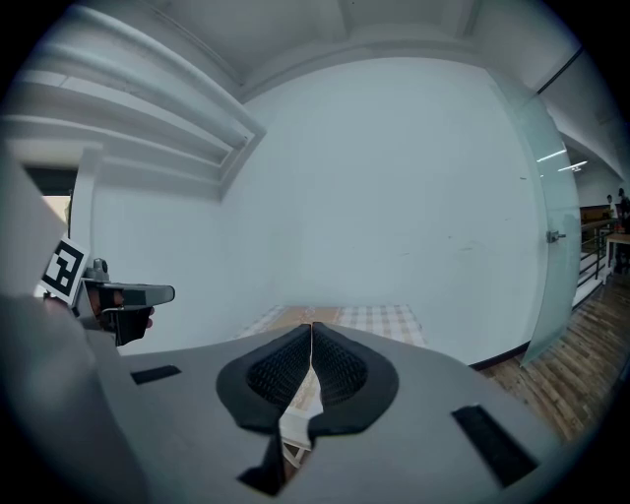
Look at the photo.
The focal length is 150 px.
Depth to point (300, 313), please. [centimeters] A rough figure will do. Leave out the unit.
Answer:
77
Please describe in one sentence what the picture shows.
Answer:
A wide-angle view from a gripper with two black textured fingers shows a table with a checked cloth against a plain white wall, a hand-held device with a black-and-white marker on the left, and a glass door and wooden floor on the right.
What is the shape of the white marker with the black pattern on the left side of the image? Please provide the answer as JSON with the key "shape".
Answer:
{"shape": "square"}
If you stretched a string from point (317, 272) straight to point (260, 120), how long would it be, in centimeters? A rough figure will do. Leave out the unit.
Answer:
124
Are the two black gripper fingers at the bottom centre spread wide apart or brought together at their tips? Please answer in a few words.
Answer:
Brought together at their tips
